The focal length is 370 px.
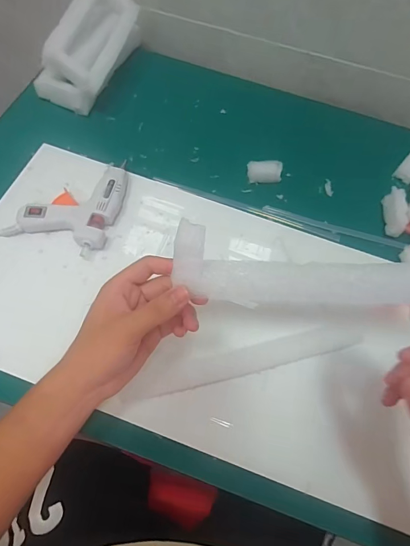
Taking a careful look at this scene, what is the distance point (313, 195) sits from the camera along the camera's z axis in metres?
0.541

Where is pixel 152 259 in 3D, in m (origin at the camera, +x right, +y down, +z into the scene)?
(-0.046, -0.012, 0.323)

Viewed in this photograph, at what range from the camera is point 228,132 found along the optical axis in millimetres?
583

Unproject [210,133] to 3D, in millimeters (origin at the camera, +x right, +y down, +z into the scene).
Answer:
(8, -217, 582)

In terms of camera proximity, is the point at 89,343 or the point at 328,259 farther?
the point at 328,259

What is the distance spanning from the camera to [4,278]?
0.426 m

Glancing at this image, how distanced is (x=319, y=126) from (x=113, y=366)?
0.496 m

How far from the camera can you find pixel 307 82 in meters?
0.640

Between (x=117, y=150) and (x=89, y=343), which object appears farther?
(x=117, y=150)

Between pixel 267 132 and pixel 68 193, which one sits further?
pixel 267 132

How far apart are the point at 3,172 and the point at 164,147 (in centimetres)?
22.9

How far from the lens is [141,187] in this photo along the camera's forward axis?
0.504m

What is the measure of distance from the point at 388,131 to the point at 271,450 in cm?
51.2

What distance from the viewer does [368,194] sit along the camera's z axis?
0.551 meters

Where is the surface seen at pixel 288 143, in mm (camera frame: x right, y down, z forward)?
(129, -200, 579)

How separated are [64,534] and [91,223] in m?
0.399

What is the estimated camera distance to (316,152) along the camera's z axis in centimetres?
57.4

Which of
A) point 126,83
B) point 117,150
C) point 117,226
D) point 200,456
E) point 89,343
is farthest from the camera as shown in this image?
point 126,83

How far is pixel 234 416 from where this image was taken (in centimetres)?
38.5

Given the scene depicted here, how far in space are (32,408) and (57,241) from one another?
22.6 centimetres

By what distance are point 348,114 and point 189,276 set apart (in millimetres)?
471

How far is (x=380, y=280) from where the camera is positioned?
1.529 feet

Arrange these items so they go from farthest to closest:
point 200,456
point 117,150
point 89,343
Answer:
point 117,150, point 200,456, point 89,343
